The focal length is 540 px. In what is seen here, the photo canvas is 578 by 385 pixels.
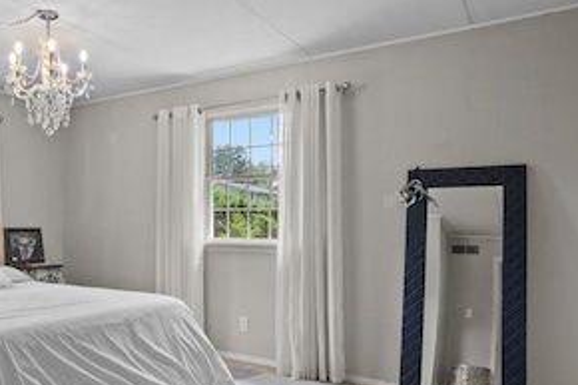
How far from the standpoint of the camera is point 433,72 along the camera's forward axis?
417 cm

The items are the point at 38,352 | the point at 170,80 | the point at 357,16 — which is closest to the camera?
the point at 38,352

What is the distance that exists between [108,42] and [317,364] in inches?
114

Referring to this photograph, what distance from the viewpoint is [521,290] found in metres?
3.79

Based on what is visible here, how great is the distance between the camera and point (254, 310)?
4650 mm

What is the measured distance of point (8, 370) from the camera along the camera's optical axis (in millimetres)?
2147

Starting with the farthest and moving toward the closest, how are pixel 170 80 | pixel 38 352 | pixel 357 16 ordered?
pixel 170 80 > pixel 357 16 > pixel 38 352

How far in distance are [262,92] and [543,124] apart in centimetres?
199

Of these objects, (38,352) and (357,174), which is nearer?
(38,352)

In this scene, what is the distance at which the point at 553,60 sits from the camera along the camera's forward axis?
12.7 ft

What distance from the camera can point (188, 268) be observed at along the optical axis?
15.5 ft

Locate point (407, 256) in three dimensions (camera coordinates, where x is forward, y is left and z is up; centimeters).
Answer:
(409, -77, -46)

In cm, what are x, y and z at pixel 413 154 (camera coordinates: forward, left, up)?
(419, -82, 26)

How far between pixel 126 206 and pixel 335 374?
2456 mm

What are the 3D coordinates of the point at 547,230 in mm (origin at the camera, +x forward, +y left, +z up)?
(3834, -1516, -249)

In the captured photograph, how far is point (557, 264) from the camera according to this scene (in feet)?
12.5

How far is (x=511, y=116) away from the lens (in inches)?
156

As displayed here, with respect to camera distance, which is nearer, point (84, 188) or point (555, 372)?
point (555, 372)

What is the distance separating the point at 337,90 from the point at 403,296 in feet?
5.21

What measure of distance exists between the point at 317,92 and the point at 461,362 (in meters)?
2.13

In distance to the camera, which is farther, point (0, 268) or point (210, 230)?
point (210, 230)

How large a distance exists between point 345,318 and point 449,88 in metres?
1.79

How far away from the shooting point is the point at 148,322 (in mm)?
3152
